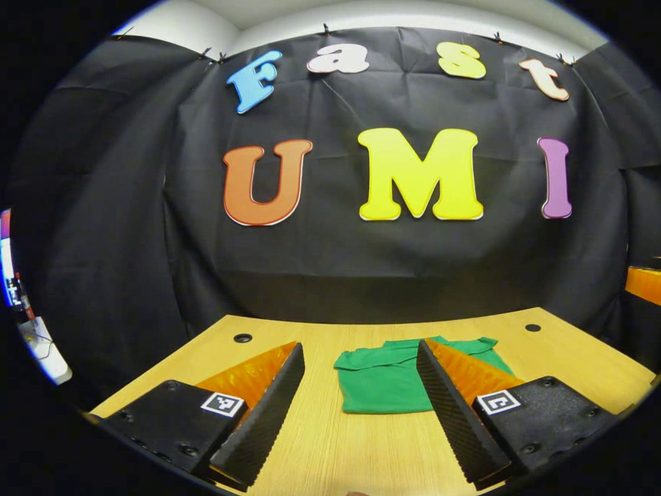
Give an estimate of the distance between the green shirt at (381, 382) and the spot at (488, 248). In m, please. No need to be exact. 0.47
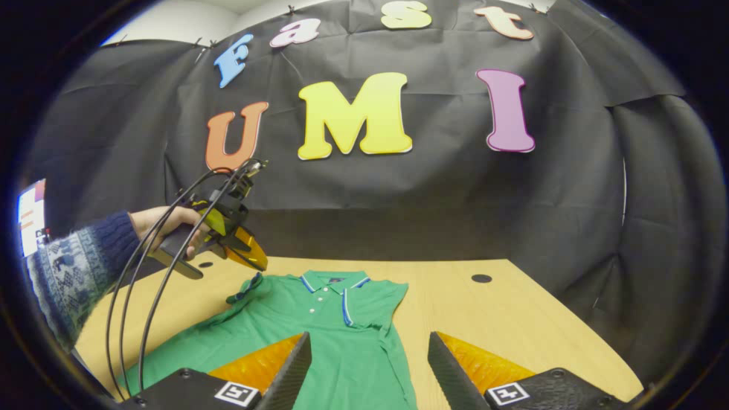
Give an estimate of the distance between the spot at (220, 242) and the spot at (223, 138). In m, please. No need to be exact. 0.65
